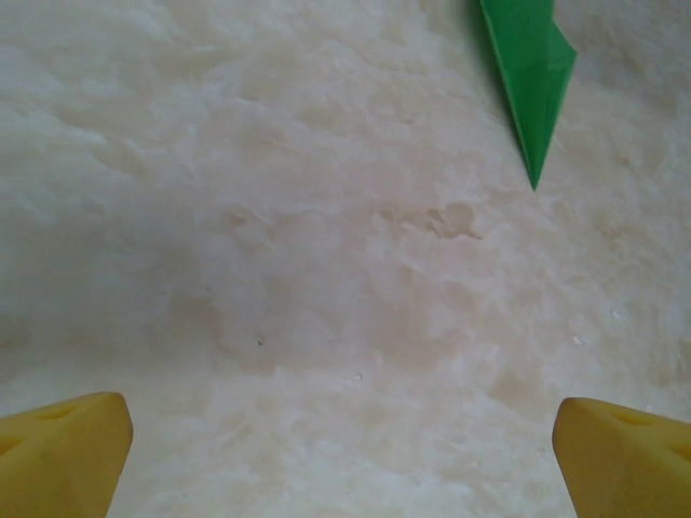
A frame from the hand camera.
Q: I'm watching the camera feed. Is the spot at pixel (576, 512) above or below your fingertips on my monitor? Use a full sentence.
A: The spot at pixel (576, 512) appears below the fingertips in the image.
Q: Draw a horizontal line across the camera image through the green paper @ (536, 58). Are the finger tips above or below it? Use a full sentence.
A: In the camera image, the finger tips are below the green paper @ (536, 58).
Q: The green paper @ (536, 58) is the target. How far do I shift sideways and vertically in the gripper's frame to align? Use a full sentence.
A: The sideways and vertical offset from the gripper's axis to the green paper @ (536, 58) is 6.1 inches to the right and 2.8 inches up.
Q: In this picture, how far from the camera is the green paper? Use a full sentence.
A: As far as I can tell, the green paper is 13.2 inches from the camera.
